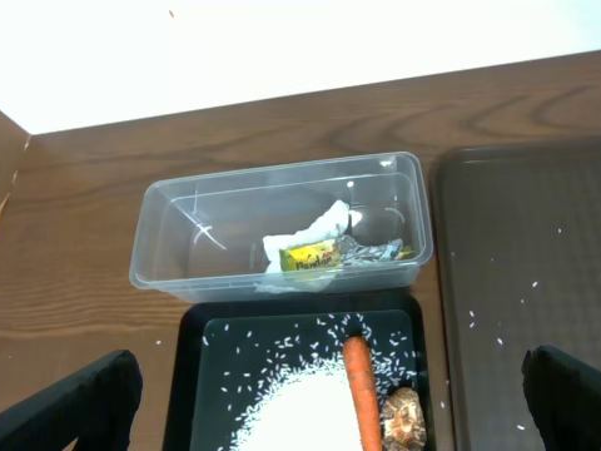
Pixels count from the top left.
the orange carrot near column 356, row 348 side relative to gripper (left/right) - right
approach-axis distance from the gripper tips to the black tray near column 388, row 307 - 30.6 centimetres
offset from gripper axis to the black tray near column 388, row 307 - right: 6.4 centimetres, down: 21.6 centimetres
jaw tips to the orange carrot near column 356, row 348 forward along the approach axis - 25.6 centimetres
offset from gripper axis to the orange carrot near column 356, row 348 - right: 2.5 centimetres, down: 23.2 centimetres
